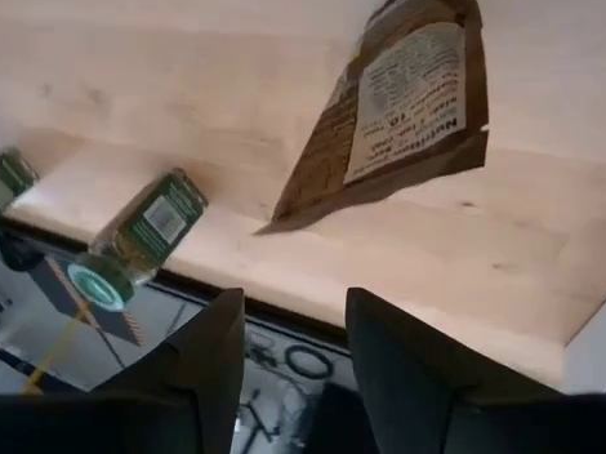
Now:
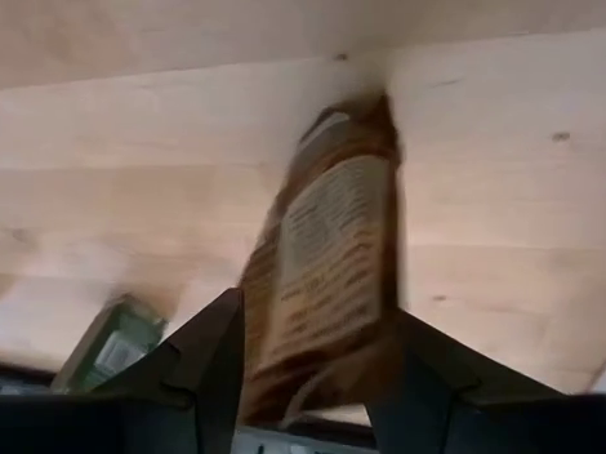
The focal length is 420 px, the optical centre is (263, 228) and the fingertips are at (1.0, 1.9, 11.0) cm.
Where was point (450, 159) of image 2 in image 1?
[514, 51]
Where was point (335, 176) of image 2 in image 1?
[415, 39]
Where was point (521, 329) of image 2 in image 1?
[538, 248]
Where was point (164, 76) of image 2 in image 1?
out of view
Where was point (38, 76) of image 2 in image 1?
out of view
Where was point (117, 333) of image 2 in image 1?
[165, 197]
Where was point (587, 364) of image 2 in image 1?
[594, 291]
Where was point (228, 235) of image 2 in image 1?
[282, 114]
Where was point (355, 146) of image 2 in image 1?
[433, 16]
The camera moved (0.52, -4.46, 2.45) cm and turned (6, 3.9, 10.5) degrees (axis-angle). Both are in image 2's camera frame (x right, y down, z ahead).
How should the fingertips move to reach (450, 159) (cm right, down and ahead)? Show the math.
Same point in image 1: (514, 51)
Lens distortion: small
Corrected for the turn = (514, 51) rotated by (-6, -3.9, -10.5) degrees = (438, 69)
Shift in y = 69 - 159 = -90 px
Pixels from centre = 69 - 228 = -159 px
Depth = (focal length · move down - pixels from centre · move ahead) / shift = (420 · (-4.46) - (-159) · 2.45) / (-90) = (-1873.2 - (-389.55)) / (-90) = -1483.65 / (-90) = 16.5 cm
Right of the camera = (x - centre x) · depth / focal length = (450 - 263) · 16.5 / 420 = 7.3 cm
Down from the camera = (y - centre y) · depth / focal length = (159 - 228) · 16.5 / 420 = -2.7 cm
From the fingertips = (right, down, depth) - fingertips = (7.3, -2.7, 16.5) - (1.0, 1.9, 11.0) = (6.3, -4.6, 5.5) cm
Between the fingers? no
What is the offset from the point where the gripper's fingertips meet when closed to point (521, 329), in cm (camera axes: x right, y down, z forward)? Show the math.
Same point in image 1: (538, 248)
Lens distortion: small
Corrected for the turn = (538, 248) rotated by (-6, -3.9, -10.5) degrees = (503, 244)
Shift in y = 244 - 329 = -85 px
Pixels from centre = 244 - 228 = 16 px
Depth = (focal length · move down - pixels from centre · move ahead) / shift = (420 · (-4.46) - 16 · 2.45) / (-85) = (-1873.2 - 39.2) / (-85) = -1912.4 / (-85) = 22.5 cm
Right of the camera ≈ 14.0 cm
Down from the camera ≈ 5.5 cm
From the fingertips = (right, down, depth) - fingertips = (14.0, 5.5, 22.5) - (1.0, 1.9, 11.0) = (13.0, 3.6, 11.5) cm
Between the fingers? no
